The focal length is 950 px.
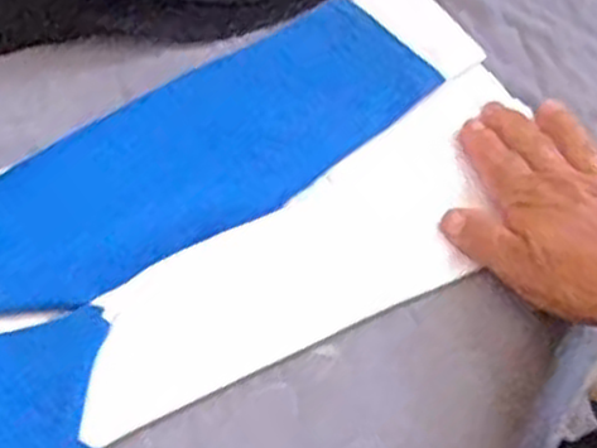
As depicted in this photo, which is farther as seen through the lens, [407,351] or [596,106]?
[596,106]

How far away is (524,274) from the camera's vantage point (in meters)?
0.464

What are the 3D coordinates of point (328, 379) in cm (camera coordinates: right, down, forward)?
(1.4, 7.3, 44.8)

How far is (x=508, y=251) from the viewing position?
18.49 inches

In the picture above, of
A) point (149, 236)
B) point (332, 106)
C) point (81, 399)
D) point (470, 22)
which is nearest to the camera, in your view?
point (81, 399)

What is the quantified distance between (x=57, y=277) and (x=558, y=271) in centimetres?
24.4

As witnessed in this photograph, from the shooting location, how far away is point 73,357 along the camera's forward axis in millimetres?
444

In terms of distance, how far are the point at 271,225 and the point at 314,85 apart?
0.102 m

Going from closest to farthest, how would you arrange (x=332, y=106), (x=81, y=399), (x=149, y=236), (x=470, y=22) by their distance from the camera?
(x=81, y=399) → (x=149, y=236) → (x=332, y=106) → (x=470, y=22)

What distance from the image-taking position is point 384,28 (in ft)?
1.943

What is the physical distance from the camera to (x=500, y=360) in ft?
1.552

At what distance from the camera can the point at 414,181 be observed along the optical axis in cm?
52.8

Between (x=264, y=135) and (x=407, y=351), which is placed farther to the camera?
(x=264, y=135)

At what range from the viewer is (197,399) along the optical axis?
0.443 metres

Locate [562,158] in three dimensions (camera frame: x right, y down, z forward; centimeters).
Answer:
(13.7, -3.3, 52.0)

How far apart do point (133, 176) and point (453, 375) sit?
20.1 cm

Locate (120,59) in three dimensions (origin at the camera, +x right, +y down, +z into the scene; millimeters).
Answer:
(-109, -100, 591)

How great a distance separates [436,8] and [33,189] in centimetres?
26.8

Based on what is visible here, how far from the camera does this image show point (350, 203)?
51.4 centimetres

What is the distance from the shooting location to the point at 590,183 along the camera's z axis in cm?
49.8

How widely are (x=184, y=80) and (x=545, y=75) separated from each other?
0.210m

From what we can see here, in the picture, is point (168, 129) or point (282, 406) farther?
point (168, 129)

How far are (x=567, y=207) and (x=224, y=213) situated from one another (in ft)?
0.563
